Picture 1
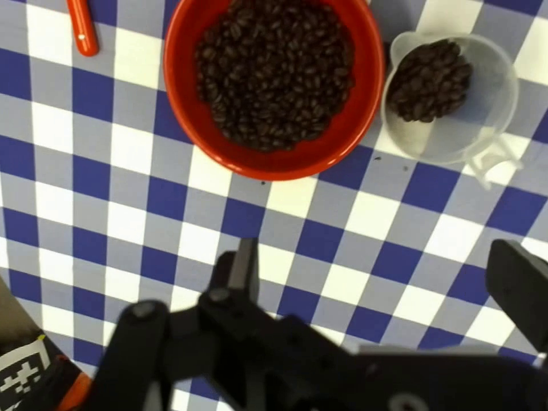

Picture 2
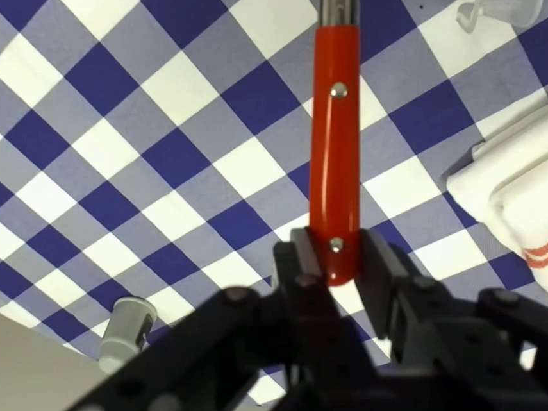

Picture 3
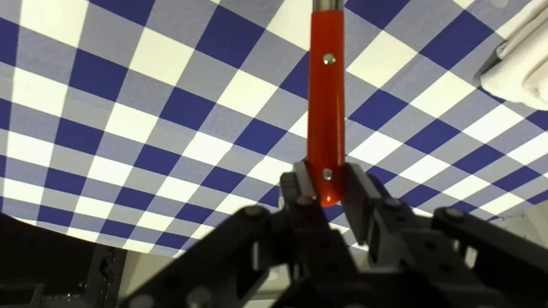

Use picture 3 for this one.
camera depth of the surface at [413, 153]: 401 millimetres
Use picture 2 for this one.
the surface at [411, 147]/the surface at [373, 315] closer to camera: The surface at [373, 315]
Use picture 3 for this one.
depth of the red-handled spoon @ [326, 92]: 157 millimetres
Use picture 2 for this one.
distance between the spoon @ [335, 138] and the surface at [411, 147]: 205 millimetres
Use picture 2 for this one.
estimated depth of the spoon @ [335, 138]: 157 millimetres
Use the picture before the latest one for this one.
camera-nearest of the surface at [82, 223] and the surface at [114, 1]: The surface at [114, 1]
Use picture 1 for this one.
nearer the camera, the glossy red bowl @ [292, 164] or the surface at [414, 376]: The surface at [414, 376]
